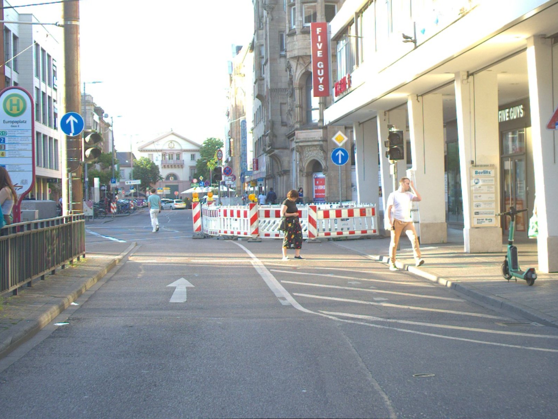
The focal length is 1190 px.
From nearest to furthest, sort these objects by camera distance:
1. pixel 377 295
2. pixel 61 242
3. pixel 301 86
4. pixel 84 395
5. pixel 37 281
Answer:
1. pixel 84 395
2. pixel 37 281
3. pixel 377 295
4. pixel 61 242
5. pixel 301 86

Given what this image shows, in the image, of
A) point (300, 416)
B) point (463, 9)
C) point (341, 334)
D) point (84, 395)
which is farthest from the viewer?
point (463, 9)

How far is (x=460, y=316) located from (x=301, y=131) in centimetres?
5984

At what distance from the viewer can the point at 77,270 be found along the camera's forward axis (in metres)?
21.6

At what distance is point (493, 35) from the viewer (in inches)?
832

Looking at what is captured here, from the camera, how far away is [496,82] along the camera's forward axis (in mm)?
27032

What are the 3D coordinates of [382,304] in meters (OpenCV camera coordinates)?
(1.50, 1.37, 17.36)

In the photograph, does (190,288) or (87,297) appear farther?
(190,288)

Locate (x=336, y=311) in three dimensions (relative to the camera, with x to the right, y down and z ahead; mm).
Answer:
(770, 1370, 16137)

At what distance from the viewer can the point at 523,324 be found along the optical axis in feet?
49.2

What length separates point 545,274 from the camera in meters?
21.1

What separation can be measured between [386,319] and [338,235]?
22.6 meters

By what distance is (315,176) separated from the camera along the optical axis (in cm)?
6967

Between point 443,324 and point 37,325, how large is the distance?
16.3 ft

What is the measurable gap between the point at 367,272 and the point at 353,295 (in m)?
5.20

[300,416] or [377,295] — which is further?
[377,295]

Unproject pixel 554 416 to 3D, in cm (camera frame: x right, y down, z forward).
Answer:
(192, 143, 831)

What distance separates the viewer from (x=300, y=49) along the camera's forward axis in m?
69.0

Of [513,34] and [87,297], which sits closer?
[87,297]

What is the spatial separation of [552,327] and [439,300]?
3524 mm

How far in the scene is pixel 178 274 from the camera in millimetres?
22813

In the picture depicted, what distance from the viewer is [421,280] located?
71.8ft

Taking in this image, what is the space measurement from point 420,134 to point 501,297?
15.9 metres
